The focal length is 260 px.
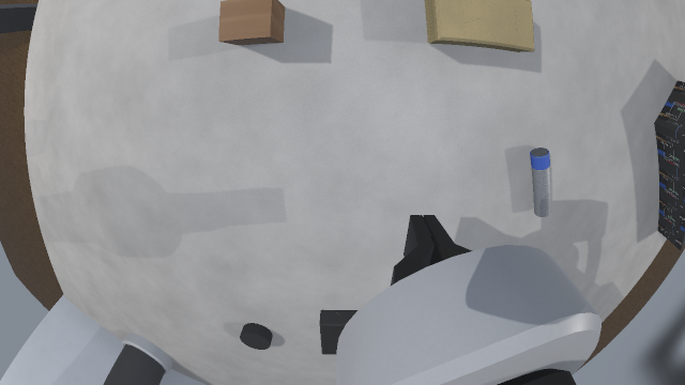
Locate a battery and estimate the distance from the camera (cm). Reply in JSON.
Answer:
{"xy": [541, 181], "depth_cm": 14.3}

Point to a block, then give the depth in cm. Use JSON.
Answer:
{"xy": [481, 24], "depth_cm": 10.0}

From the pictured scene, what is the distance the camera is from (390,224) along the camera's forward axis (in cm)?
17.4

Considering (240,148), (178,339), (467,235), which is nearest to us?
(240,148)

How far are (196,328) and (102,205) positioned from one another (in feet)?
0.55

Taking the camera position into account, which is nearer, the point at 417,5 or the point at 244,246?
the point at 417,5

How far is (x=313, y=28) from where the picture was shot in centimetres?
12.3

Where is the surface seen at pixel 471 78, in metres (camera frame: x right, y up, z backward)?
(0.075, 0.066, -0.131)

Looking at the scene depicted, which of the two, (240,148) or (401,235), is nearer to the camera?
(240,148)

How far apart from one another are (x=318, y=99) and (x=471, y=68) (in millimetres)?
91

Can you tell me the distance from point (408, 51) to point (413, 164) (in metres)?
0.07

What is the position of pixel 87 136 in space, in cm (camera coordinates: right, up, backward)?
(-21.8, 4.8, -14.7)

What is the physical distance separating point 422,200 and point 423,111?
5.7cm

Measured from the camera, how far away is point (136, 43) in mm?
120

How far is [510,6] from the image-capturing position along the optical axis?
0.308ft

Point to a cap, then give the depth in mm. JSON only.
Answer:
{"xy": [256, 336], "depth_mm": 217}

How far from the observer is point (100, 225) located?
0.19m

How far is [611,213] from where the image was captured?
0.550ft

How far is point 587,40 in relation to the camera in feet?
0.35

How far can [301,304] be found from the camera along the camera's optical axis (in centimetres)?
21.0
